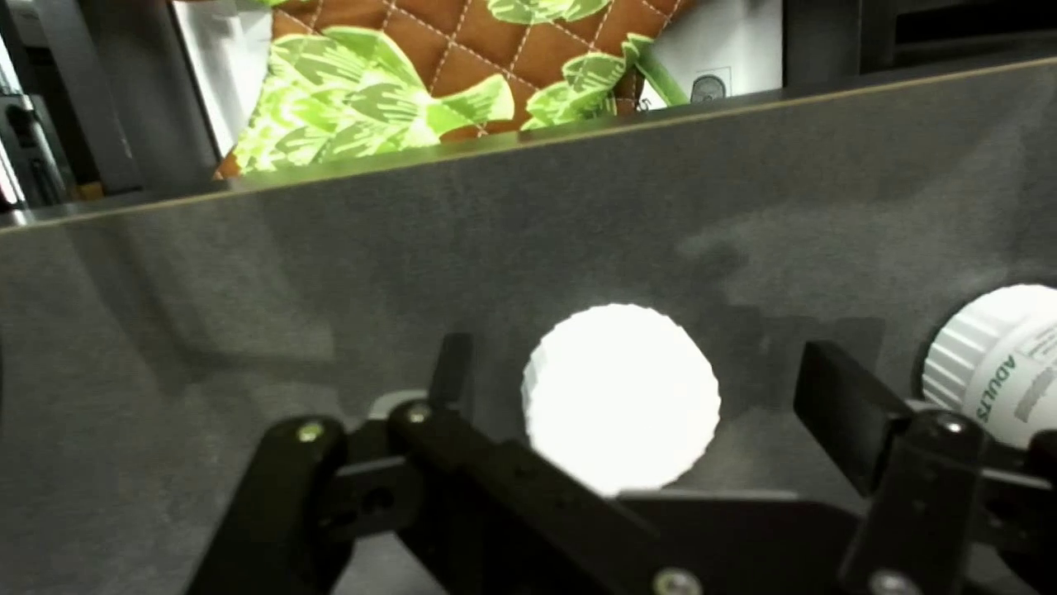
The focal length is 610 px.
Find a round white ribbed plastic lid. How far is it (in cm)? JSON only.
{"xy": [618, 387], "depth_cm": 15.6}
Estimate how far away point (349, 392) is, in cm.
16.8
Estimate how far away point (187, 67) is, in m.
0.257
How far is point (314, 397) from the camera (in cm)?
16.8
